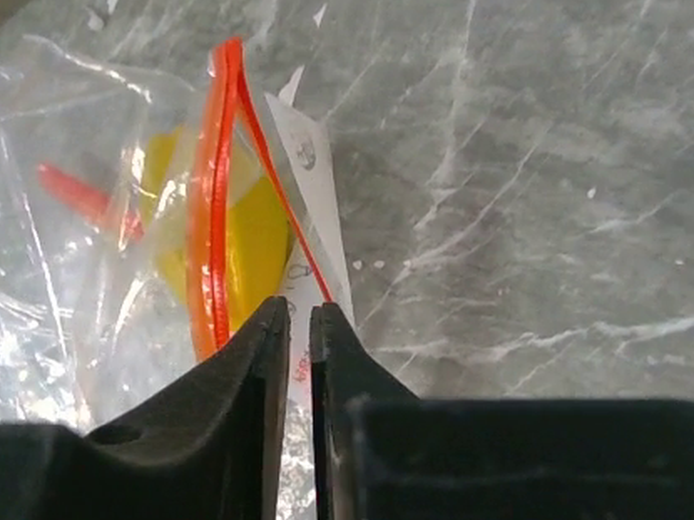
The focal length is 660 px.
Looking through the camera, the point at (291, 24) is about 30.8 centimetres away.
Compared with the point at (357, 266), the point at (99, 263) is farther from the lens by 11.1 centimetres.
From the viewpoint of this photo, the point at (534, 45) is 23.5 centimetres away.
Of the point at (535, 437) and the point at (584, 295), nearest the camera position is the point at (535, 437).
The actual distance between the point at (534, 45) and the point at (664, 203) is close to 7.3 centimetres.
In this image, the depth of the point at (664, 203) is roughly 20.6 centimetres.
Measured point to point, the point at (535, 437) and the point at (291, 24) are 30.1 centimetres apart.
